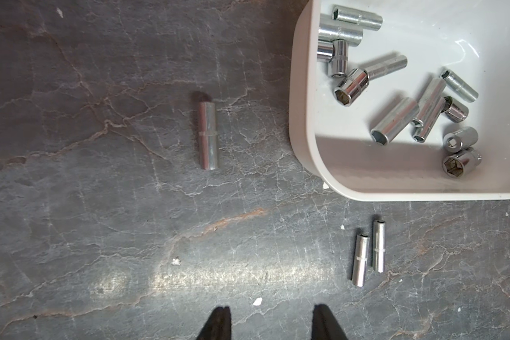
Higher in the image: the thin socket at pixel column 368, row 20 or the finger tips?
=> The thin socket at pixel column 368, row 20
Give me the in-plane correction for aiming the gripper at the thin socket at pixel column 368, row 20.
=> Right: 0.086 metres, up: 0.094 metres
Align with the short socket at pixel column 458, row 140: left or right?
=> Right
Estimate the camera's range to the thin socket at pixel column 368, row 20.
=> 0.232 metres
